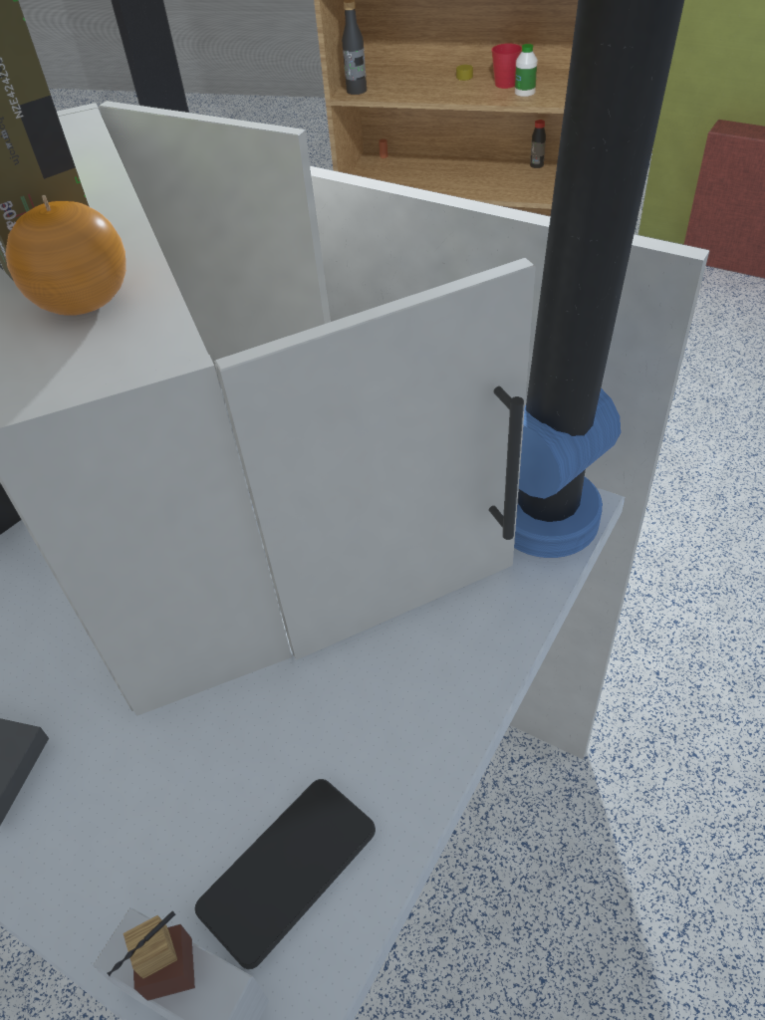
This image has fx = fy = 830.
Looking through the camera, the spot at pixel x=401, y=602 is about eighty-four centimetres away.
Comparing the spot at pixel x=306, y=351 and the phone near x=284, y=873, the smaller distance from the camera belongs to the spot at pixel x=306, y=351.
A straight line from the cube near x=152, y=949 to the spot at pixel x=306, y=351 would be forty-one centimetres long.
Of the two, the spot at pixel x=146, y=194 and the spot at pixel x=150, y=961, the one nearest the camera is the spot at pixel x=150, y=961.
